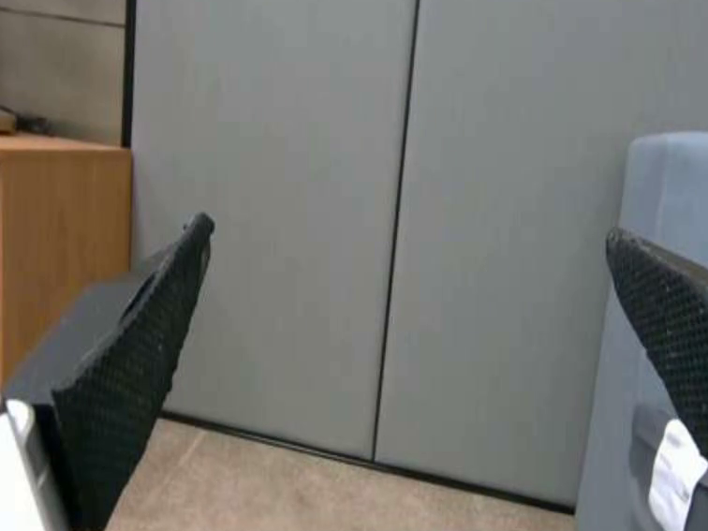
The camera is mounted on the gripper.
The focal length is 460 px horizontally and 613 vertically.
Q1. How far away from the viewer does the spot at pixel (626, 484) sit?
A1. 63.0 cm

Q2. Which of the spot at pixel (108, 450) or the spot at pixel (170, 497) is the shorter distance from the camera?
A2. the spot at pixel (108, 450)

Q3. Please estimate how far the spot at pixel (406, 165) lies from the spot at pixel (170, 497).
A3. 59.1 cm

